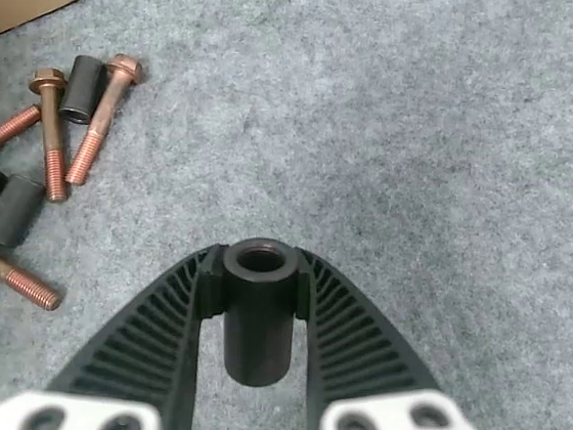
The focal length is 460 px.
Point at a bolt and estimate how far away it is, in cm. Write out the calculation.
Position in the image: (125, 69)
Edges: (82, 183), (128, 56)
Size in the image = √((128 - 82)² + (183 - 56)²) = 135 px
Real size ≈ 7.4 cm
Depth = focal length × real size / size in the image = 460 × 7.4 / 135 = 25.2 cm
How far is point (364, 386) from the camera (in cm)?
8.2
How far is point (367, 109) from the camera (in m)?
0.25
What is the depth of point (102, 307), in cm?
22.7
